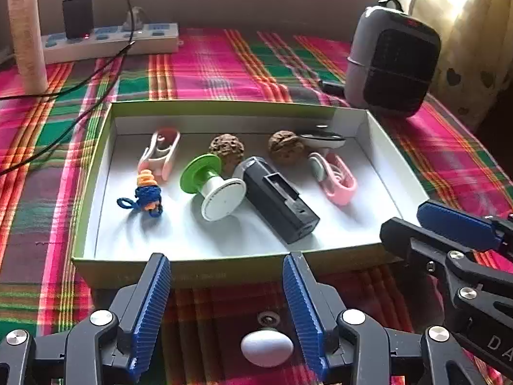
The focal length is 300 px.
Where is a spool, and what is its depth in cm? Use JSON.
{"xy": [200, 177], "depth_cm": 19.8}
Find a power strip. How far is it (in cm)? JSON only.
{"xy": [157, 37], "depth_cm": 37.6}
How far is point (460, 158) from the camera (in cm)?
30.7
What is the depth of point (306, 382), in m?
0.133
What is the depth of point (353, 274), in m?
0.182
